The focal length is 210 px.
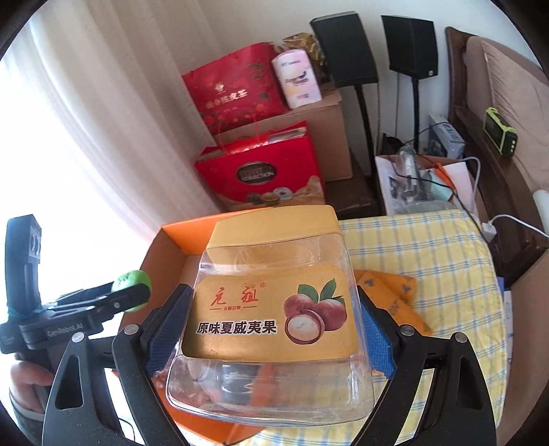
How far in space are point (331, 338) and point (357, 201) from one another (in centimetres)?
56.9

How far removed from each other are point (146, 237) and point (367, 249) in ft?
1.321

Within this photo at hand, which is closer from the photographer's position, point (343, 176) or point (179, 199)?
point (179, 199)

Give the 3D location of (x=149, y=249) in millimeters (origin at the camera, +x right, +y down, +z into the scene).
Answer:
(-220, 39, 343)

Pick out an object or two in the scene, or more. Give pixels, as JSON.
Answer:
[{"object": "clear macadamia nut jar", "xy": [271, 309]}]

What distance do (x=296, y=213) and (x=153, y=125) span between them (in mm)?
391

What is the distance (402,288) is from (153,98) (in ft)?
1.932

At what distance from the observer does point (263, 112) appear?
493mm

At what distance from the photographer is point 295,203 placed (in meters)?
0.630

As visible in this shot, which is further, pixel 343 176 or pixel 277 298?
pixel 343 176

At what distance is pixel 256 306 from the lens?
9.2 cm

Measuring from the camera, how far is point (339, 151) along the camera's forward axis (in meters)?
0.564

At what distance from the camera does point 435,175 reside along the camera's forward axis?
0.460 m

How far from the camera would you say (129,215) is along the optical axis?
1.099 feet

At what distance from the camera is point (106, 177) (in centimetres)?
28.8

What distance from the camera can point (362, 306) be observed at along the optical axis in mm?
88

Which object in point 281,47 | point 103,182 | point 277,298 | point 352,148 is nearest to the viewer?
point 277,298

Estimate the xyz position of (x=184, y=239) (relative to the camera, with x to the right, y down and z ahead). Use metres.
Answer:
(-0.163, 0.023, 0.383)
